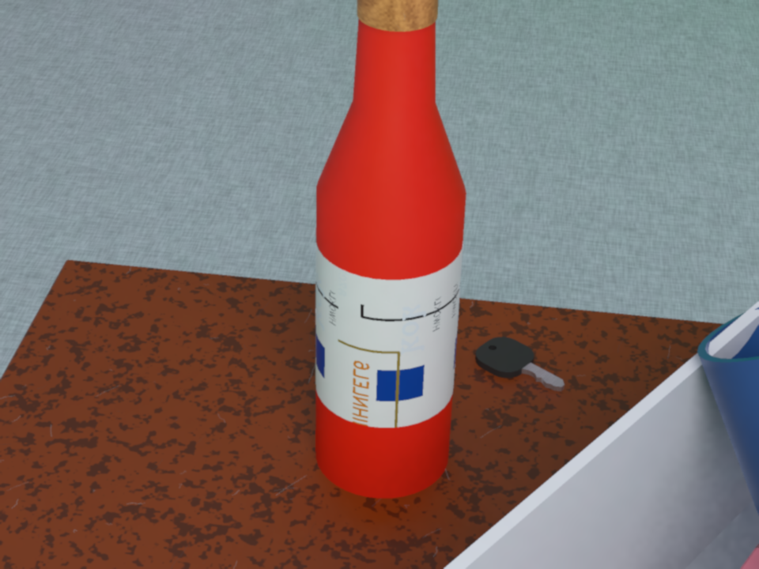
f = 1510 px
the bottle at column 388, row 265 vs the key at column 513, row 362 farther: key
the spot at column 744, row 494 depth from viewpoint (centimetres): 64.5
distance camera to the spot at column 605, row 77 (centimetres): 275.6
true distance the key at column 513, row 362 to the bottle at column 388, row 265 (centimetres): 16.4
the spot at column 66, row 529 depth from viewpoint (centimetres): 63.7
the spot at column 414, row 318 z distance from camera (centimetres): 60.5
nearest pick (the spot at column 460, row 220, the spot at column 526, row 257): spot at column 460, row 220
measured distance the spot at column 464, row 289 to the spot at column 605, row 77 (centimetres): 74.6
